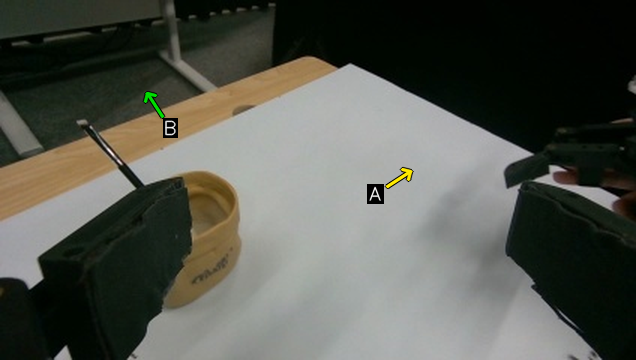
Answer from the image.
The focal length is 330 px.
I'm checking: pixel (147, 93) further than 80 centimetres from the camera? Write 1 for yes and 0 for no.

1

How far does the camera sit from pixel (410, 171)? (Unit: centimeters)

Somewhere near 42.8 centimetres.

